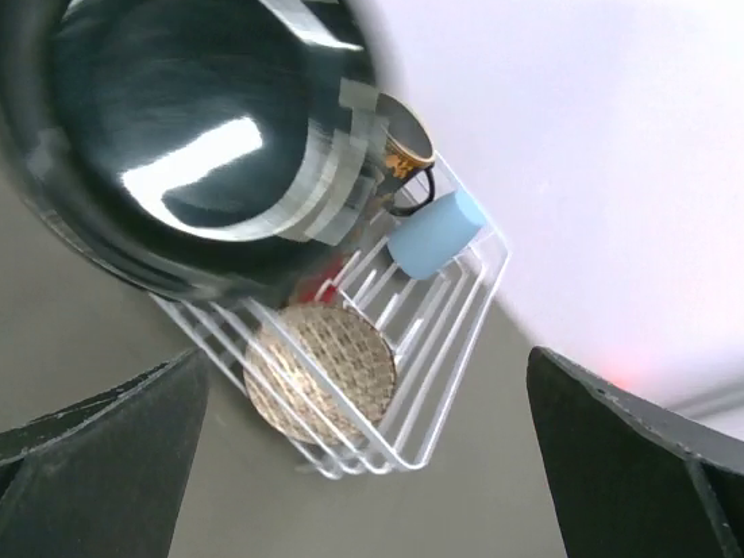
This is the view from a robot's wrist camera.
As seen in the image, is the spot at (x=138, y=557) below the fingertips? yes
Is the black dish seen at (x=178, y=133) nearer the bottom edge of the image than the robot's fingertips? no
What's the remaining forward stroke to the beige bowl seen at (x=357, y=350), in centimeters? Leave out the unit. 14.1
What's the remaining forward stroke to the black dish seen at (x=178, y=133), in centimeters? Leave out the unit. 7.8
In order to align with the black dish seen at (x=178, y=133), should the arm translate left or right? left
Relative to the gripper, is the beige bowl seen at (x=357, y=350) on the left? yes
